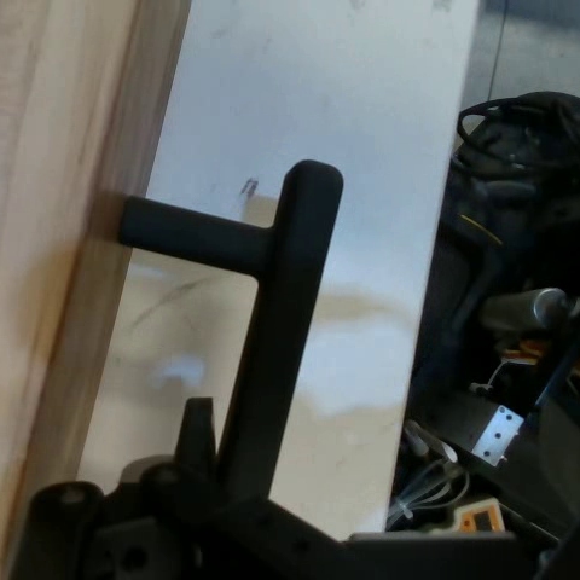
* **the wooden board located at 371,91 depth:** 27 cm.
